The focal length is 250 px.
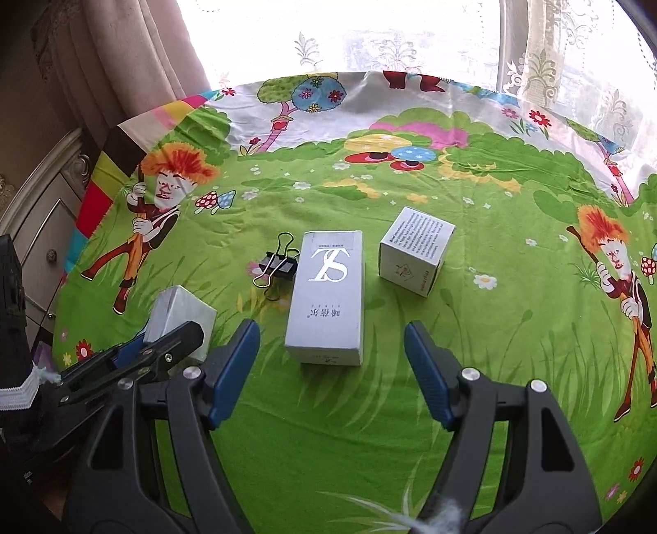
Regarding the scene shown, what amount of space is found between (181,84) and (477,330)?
57.0 cm

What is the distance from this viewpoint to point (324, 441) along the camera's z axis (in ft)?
0.406

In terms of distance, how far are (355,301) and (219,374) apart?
3.39 inches

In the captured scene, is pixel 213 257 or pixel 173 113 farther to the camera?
pixel 173 113

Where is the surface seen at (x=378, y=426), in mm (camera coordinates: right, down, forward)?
(28, 103, 125)

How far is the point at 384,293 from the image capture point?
0.180 metres

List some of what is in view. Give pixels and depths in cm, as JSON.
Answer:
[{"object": "small cube box", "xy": [415, 256], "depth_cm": 14.7}, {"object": "tall white box", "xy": [328, 297], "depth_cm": 14.4}, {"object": "black binder clip", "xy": [277, 265], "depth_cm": 18.7}]

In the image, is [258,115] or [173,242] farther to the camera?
[258,115]

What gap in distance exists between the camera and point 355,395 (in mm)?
139

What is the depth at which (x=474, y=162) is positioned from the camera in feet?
0.860

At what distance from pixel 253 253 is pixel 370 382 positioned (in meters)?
0.149

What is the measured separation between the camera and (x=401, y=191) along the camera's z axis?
0.244 meters

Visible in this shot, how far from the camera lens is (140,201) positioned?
28.1cm

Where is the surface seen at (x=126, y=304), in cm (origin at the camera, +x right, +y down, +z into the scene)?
(-23.1, 5.6, 20.8)

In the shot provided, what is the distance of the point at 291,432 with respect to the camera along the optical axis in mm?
129

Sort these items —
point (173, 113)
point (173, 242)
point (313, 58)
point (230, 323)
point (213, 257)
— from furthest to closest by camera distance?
point (313, 58) > point (173, 113) > point (173, 242) > point (213, 257) > point (230, 323)

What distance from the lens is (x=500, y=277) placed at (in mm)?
170

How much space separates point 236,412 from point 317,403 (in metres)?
0.057
